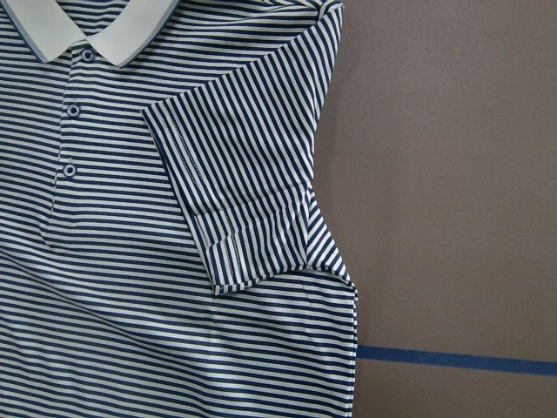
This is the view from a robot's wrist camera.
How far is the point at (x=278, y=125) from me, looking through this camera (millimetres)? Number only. 318
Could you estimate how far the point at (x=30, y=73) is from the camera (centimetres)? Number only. 35.1
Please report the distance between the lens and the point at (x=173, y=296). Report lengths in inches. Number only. 12.5
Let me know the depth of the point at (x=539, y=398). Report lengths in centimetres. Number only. 28.6
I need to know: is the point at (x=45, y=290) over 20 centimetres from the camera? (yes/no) yes
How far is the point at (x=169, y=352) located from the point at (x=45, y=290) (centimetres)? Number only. 11.6
